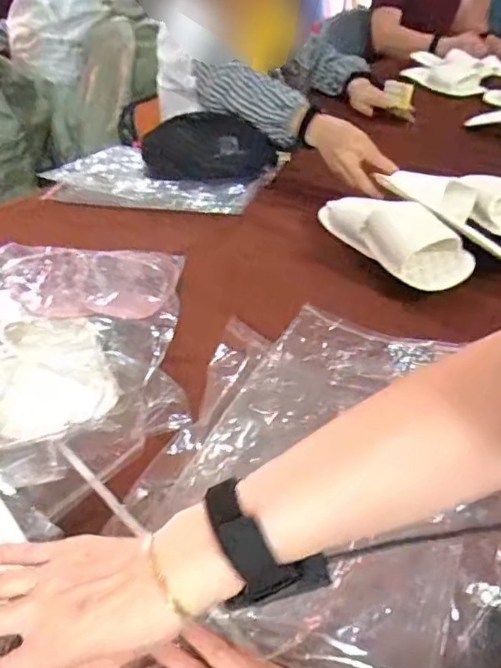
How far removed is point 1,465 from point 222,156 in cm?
75.6

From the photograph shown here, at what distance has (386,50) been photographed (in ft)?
6.112

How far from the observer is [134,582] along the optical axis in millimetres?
291

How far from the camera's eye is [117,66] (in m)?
2.387

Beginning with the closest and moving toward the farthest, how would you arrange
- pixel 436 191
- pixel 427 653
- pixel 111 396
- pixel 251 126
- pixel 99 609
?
pixel 99 609 < pixel 427 653 < pixel 111 396 < pixel 436 191 < pixel 251 126

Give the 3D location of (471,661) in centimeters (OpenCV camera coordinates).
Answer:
(15.7, 23.2, 36.3)

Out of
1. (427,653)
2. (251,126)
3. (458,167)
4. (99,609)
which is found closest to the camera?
(99,609)

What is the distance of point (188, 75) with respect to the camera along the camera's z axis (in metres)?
1.158

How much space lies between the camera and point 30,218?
939 millimetres

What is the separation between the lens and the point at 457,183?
0.830m

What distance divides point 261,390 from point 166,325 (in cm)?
13.5

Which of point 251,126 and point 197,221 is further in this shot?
point 251,126

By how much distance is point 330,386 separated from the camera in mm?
545

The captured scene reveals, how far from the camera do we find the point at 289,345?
594mm

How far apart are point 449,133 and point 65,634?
48.08 inches

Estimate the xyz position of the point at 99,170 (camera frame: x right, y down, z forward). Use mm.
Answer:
(-287, -308, 1039)

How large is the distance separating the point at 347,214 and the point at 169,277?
0.310 m

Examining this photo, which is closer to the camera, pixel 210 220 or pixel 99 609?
pixel 99 609

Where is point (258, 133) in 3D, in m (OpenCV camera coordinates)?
(0.013, -0.364, 1.026)

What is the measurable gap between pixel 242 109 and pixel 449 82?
674 mm

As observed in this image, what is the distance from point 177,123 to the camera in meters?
1.015

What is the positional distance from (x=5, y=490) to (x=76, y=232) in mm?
614

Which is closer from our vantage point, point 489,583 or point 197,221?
point 489,583
